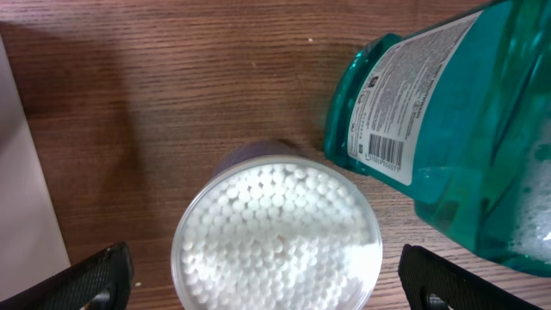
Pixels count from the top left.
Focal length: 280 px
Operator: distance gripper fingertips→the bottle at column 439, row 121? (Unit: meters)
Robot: Estimated at 0.067 meters.
